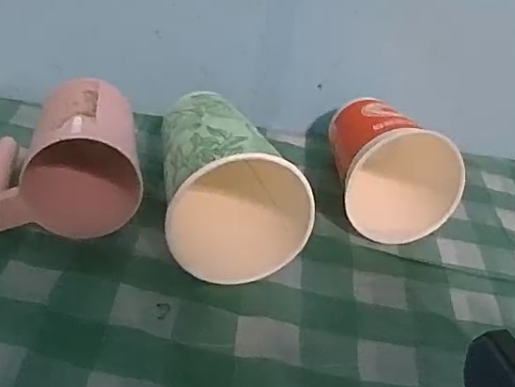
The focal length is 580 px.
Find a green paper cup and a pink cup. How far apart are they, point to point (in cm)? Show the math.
Green paper cup: pixel (237, 201), depth ≈ 36.7 cm
Pink cup: pixel (81, 176), depth ≈ 36.9 cm
Offset across the image ≈ 10.2 cm
Depth offset = 36.9 - 36.7 = 0.2 cm
Straight-line distance = √(offset across the image² + depth offset²) = √(10.2² + 0.2²) = 10.2 cm
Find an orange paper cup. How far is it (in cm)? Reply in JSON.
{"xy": [399, 171], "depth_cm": 41.7}
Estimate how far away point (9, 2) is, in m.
0.456
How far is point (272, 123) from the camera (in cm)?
51.5
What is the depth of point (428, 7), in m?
0.451
